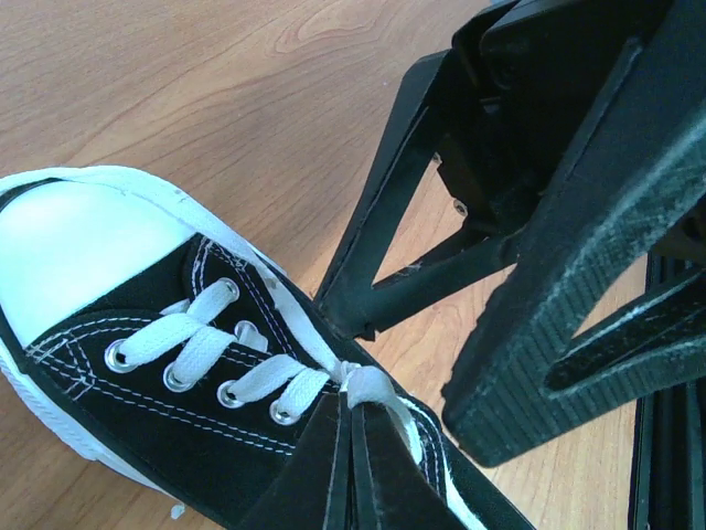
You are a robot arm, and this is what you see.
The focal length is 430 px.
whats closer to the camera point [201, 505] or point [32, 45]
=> Closer: point [201, 505]
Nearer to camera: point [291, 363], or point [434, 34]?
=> Going with point [291, 363].
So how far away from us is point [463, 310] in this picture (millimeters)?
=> Roughly 242 mm from the viewpoint.
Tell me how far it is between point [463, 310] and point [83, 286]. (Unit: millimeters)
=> Straight line: 184 mm.
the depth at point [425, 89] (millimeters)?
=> Roughly 112 mm.
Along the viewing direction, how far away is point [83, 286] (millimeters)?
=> Roughly 127 mm from the viewpoint.
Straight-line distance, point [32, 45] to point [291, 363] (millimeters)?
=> Roughly 210 mm.
